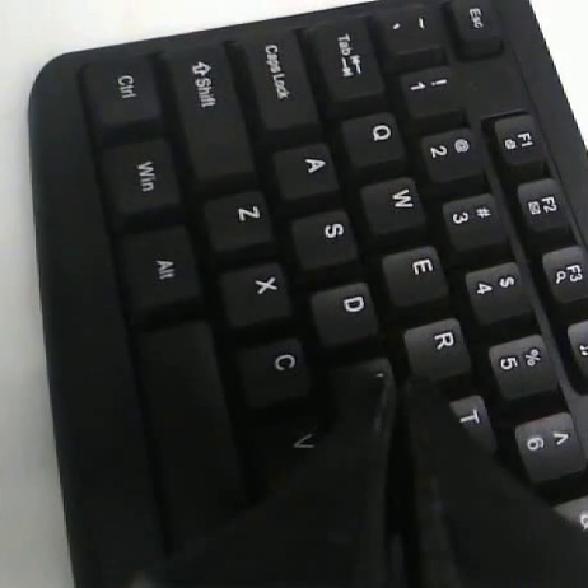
- side shift to align with the keyboard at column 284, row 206: Left by 26 millimeters
- the keyboard offset from the fingertips along pointing direction: 52 millimeters
- EE-frame vertical error the keyboard: Up by 36 millimeters
